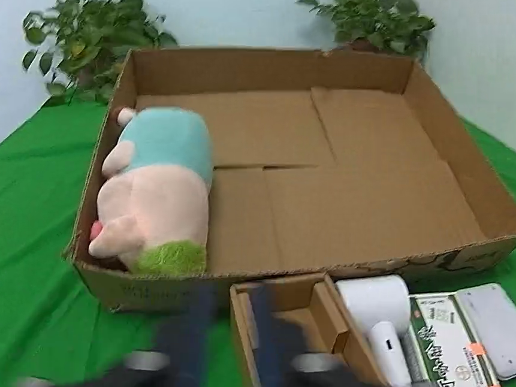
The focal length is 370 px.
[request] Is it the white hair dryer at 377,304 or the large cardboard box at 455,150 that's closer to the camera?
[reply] white hair dryer
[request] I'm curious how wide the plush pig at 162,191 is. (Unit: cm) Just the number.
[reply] 8.5
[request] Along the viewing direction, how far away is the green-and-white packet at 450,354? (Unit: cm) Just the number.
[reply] 20.0
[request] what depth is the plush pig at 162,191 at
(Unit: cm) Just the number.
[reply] 26.9
